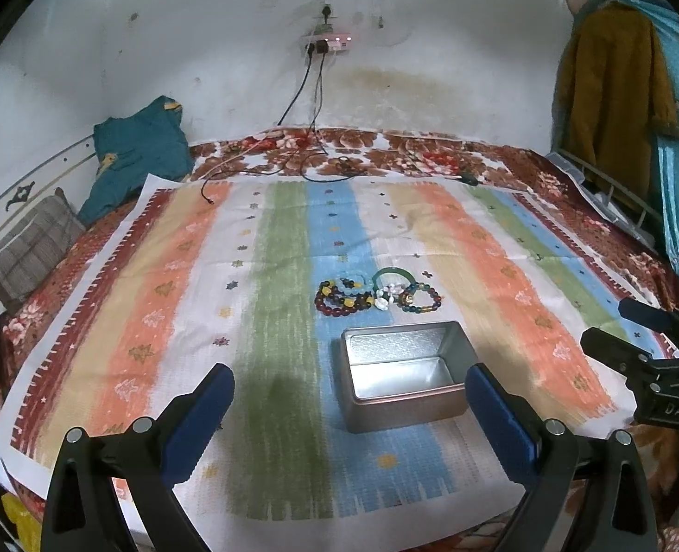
The depth of the spot at pixel <365, 105> is 991 mm.
The spot at pixel <425, 365> lies at roughly 340 mm from the camera.
Of the pair the spot at pixel <564, 385> and the spot at pixel <547, 121>, the one farther out is the spot at pixel <547, 121>.
Out of the spot at pixel <535, 208> and the spot at pixel <479, 347>, closest to the camera is the spot at pixel <479, 347>.
